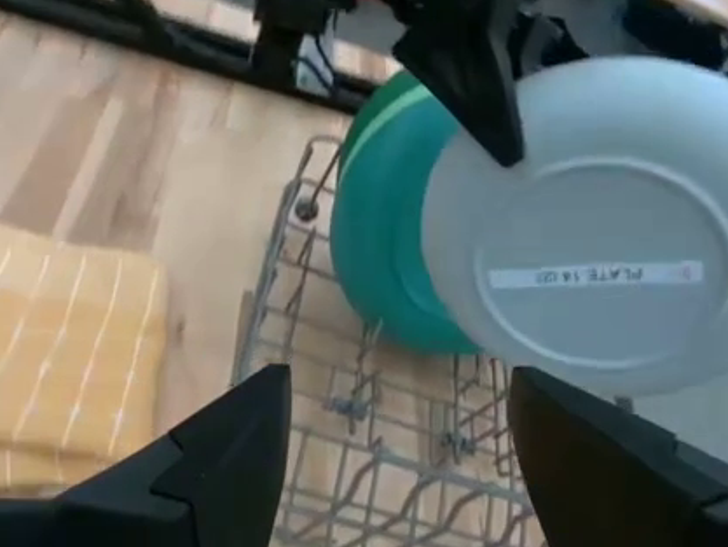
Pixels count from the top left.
the depth at the label? Answer in inches. No need to be exact.
=> Close to 11 inches.
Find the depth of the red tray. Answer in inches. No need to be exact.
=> I don't see any red tray in this image.
Pixel (681,371) — depth? Answer in inches. No need to be exact.
=> Pixel (681,371) sits about 12 inches away.
I need to know which is nearer the camera, pixel (512,93) or pixel (21,318).
=> Pixel (512,93) is nearer the lens.
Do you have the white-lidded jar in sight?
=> No
